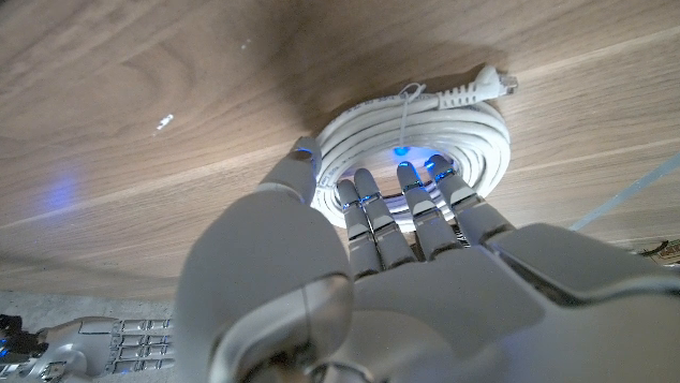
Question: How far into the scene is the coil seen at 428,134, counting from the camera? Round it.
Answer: 14 cm

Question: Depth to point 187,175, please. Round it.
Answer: 20 cm

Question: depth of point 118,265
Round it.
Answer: 44 cm

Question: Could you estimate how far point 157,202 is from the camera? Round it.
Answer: 24 cm

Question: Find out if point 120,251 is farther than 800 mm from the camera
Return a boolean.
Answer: false

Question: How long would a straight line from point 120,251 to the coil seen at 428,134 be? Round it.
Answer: 47 cm

